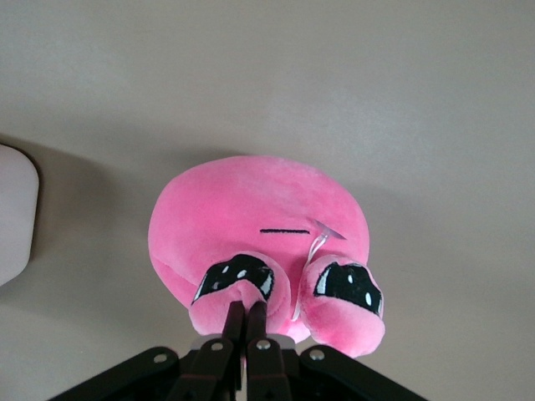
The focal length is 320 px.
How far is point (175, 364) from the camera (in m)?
0.11
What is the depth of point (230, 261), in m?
0.18
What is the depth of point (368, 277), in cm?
19.0
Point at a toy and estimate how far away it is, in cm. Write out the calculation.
Pixel: (247, 229)
Endpoints: (149, 231), (365, 264)
Apparent size = √((365 − 149)² + (264 − 231)²) = 219 px
True size ≈ 15.4 cm
Distance from the camera = focal length × true size / apparent size = 320 × 15.4 / 219 = 22.5 cm
